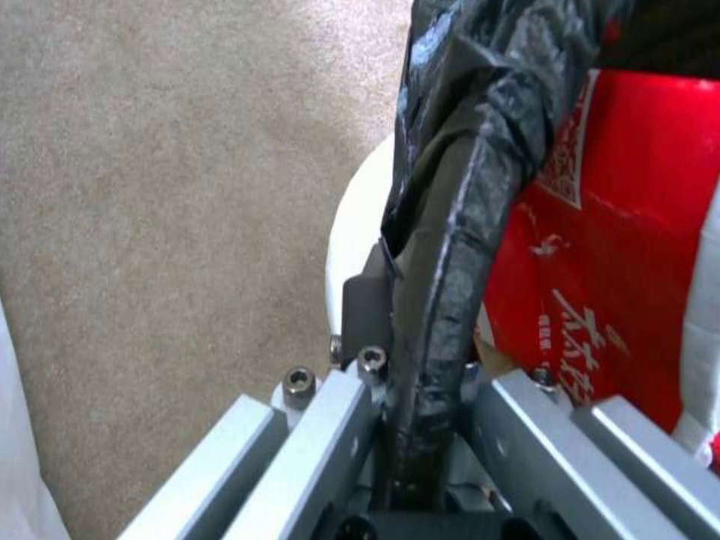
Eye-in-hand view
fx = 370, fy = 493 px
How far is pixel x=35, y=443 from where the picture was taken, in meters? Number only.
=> 0.330
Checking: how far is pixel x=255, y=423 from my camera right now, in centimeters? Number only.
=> 8.1
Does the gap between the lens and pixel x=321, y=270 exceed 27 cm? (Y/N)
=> Y
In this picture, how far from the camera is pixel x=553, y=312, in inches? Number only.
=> 5.7
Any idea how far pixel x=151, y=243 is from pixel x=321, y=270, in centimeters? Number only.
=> 19.8
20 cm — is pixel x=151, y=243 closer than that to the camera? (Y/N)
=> N
